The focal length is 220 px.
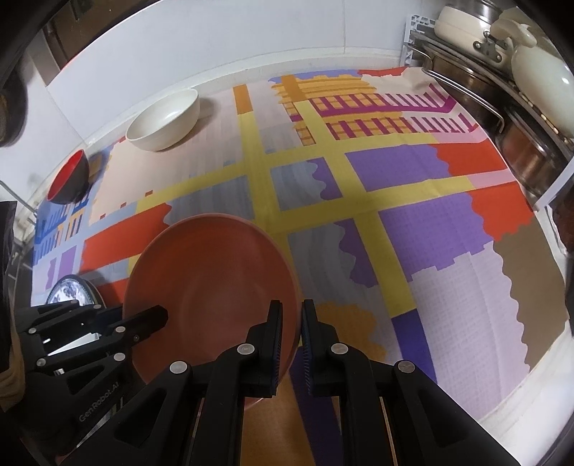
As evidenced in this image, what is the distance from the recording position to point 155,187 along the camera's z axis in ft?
0.77

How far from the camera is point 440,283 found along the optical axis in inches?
6.02

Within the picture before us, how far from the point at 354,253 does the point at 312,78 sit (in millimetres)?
320

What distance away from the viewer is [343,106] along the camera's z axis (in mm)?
263

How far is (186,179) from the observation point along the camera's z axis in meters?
0.23

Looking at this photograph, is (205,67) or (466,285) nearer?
(466,285)

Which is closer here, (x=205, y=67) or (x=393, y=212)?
(x=393, y=212)

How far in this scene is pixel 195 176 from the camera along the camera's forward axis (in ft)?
0.75

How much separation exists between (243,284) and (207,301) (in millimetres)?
32

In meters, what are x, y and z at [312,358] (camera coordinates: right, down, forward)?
(0.008, 0.040, 0.072)

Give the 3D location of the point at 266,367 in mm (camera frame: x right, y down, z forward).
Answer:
(-8, 42, 69)

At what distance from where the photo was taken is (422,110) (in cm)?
25.4

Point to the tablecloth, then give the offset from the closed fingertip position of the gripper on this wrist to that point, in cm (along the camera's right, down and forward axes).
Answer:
(394,161), offset (11.4, -13.0, 8.2)

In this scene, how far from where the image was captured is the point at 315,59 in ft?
0.94

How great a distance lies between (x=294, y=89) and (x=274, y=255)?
30.8cm

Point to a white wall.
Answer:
(215, 47)

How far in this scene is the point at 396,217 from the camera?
0.18 m

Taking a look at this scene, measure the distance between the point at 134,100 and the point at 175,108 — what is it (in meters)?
0.11

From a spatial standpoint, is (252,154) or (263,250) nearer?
(263,250)
